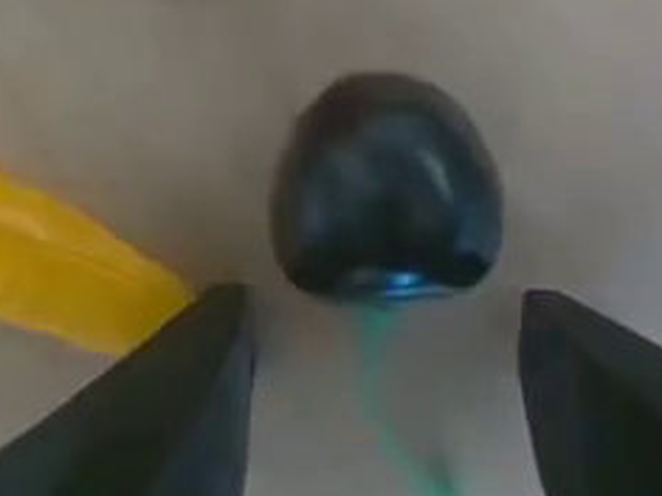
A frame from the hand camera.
Question: Quick one: depth of the point at <638, 46>? Tell me briefly.
Answer: I'd say 11.7 cm.

Question: From where this photo was taken, how far away is the point at <74, 145>? Tell me briefly.
Answer: 11.0 cm from the camera.

Question: Checking: how far is the point at <181, 43> from my camera right now? Tell me briefly.
Answer: The point at <181, 43> sits about 11.0 cm away.

